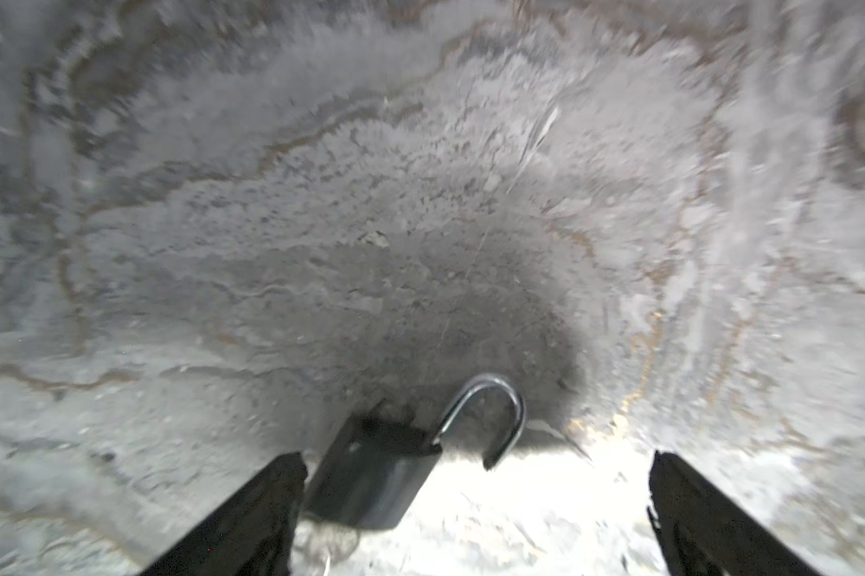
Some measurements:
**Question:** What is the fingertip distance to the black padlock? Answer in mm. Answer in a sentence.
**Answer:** The gap is 31 millimeters.

